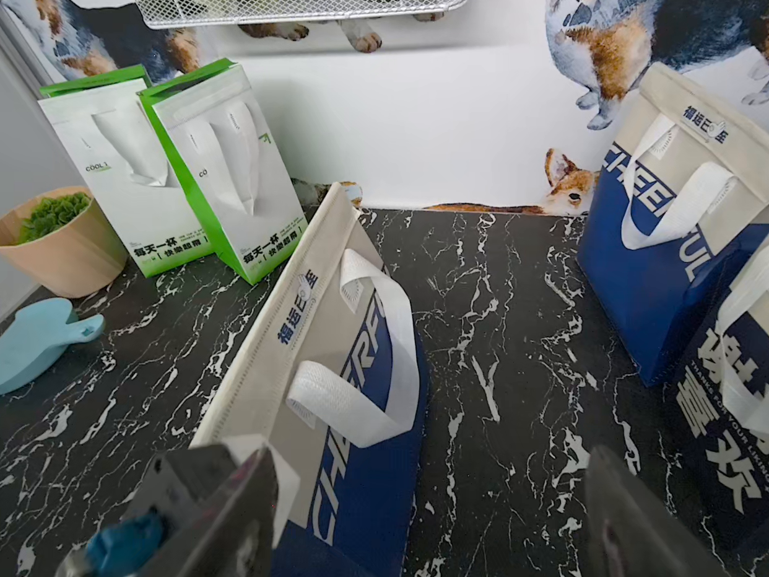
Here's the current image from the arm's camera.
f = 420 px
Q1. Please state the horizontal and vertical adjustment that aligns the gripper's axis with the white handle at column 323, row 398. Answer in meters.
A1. Left: 0.066m, then down: 0.104m.

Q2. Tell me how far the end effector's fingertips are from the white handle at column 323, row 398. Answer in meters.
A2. 0.170m.

